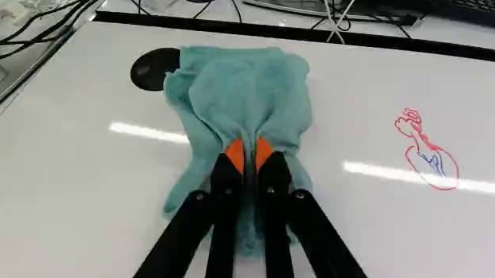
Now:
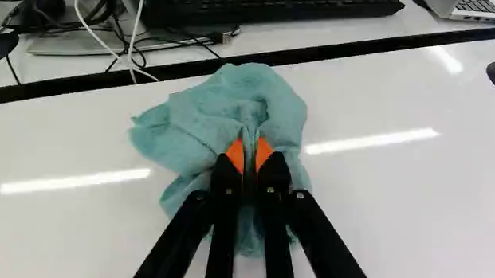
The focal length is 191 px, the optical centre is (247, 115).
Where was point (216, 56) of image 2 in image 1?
[406, 36]
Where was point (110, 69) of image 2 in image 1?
[315, 27]
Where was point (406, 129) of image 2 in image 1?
out of view
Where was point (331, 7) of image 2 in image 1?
out of view
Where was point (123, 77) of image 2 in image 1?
[319, 35]
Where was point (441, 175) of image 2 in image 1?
out of view
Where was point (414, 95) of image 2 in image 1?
out of view
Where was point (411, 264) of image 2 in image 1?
out of view
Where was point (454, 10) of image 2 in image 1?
out of view
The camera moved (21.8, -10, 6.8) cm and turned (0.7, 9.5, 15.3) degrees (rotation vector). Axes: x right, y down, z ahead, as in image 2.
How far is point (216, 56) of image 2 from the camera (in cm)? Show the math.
Same point in image 1: (406, 36)
Lens distortion: small
With the camera's turn undone = (406, 36) rotated by (-0.7, -9.5, -15.3) degrees = (336, 16)
Shift in x = 336 − 216 = 120 px
Pixels from centre = 336 − 247 = 89 px
Depth = (focal length × move right − pixels from centre × move ahead) / shift = (191 × 21.8 − 89 × 6.8) / 120 = (4163.8 − 605.2) / 120 = 3558.6 / 120 = 29.7 cm
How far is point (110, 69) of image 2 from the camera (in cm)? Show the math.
Same point in image 1: (315, 27)
Lens distortion: small
With the camera's turn undone = (315, 27) rotated by (-0.7, -9.5, -15.3) degrees = (257, 23)
Shift in x = 257 − 110 = 147 px
Pixels from centre = 257 − 247 = 10 px
Depth = (focal length × move right − pixels from centre × move ahead) / shift = (191 × 21.8 − 10 × 6.8) / 147 = (4163.8 − 68) / 147 = 4095.8 / 147 = 27.9 cm
